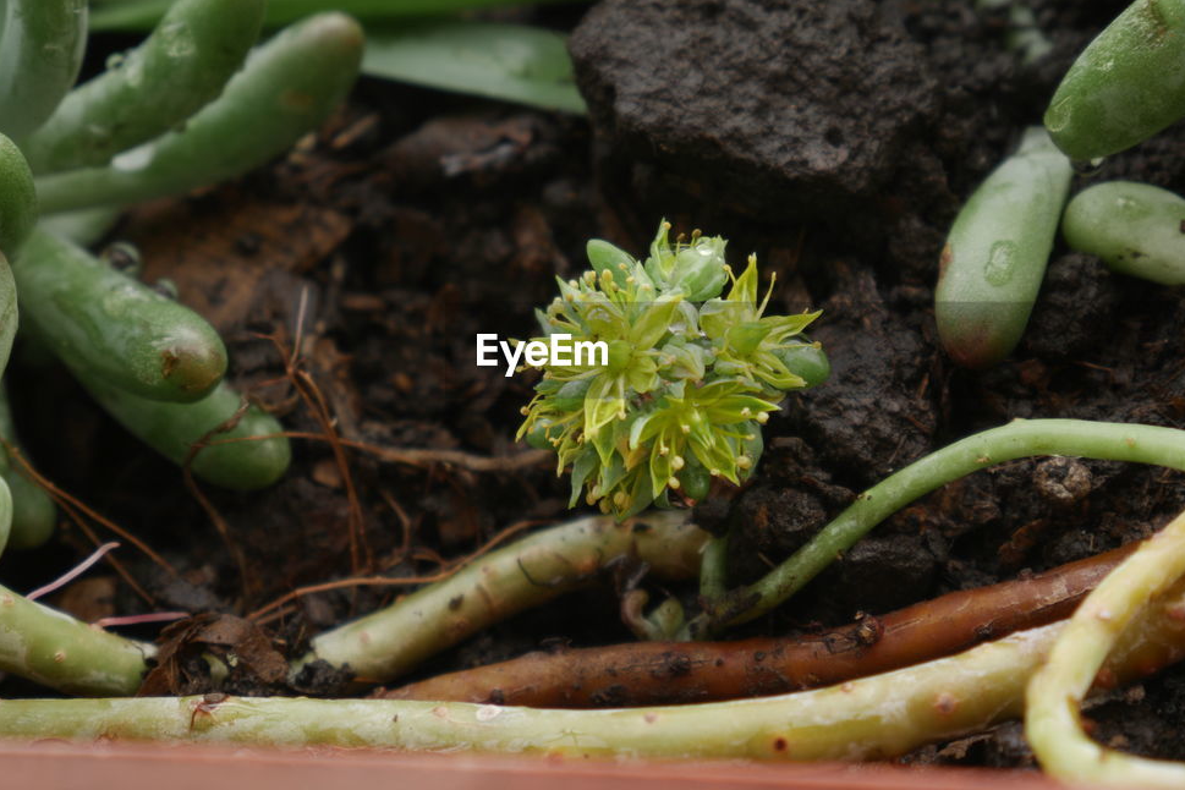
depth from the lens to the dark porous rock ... 19 centimetres
